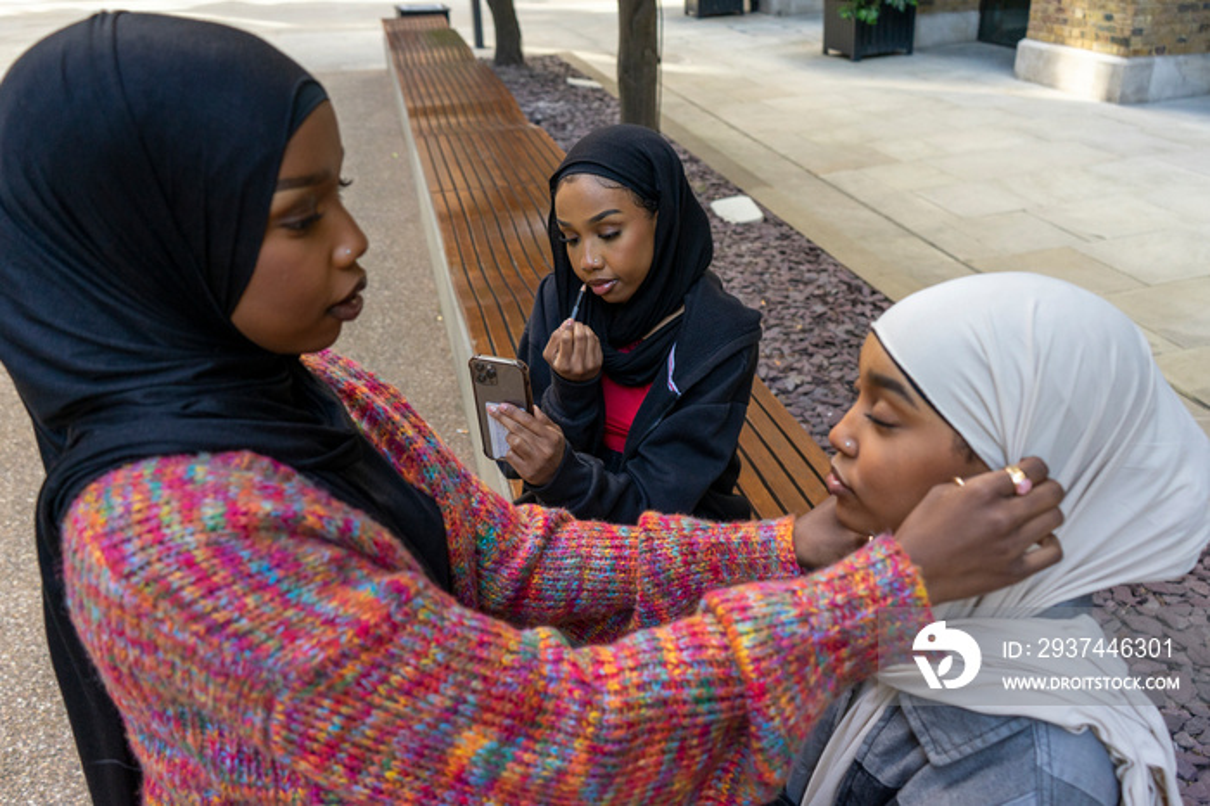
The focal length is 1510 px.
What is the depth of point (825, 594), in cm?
135.4
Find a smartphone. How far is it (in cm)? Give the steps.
Pixel: (498, 391)
Edges: (495, 457), (500, 358)
Size in pixels = √((500 − 495)² + (457 − 358)²) = 99 px
True size ≈ 13.2 cm
Distance from the camera = focal length × true size / size in pixels = 1510 × 13.2 / 99 = 201.3 cm
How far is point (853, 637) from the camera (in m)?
1.347
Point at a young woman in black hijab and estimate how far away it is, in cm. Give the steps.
Pixel: (633, 346)
Edges: (623, 125), (636, 519)
Size in pixels = √((636 − 623)² + (519 − 125)²) = 394 px
True size ≈ 55.8 cm
Distance from the camera = focal length × true size / size in pixels = 1510 × 55.8 / 394 = 213.9 cm
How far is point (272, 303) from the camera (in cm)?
135.2
